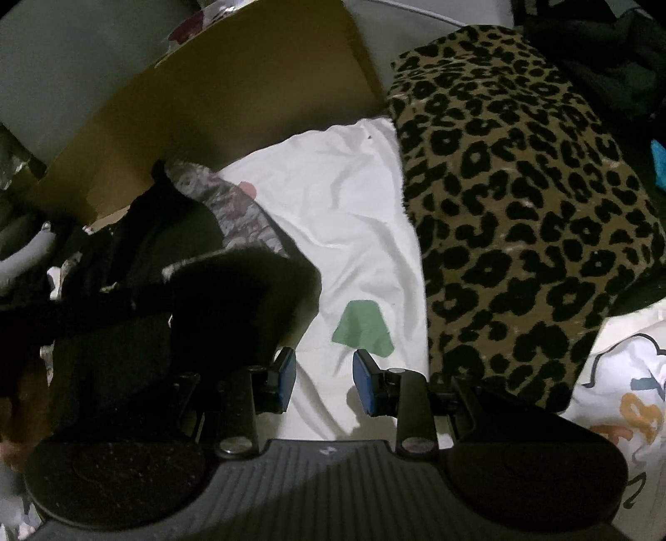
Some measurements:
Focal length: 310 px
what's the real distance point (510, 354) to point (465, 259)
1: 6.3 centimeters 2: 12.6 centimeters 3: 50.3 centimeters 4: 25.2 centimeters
1: 6.3 centimeters
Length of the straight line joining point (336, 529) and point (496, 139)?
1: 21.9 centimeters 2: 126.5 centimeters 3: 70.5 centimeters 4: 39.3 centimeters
1: 21.9 centimeters
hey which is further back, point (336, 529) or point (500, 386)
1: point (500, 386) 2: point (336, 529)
1: point (500, 386)
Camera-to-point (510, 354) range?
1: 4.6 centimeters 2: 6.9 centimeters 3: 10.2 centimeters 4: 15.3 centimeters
4: 15.3 centimeters
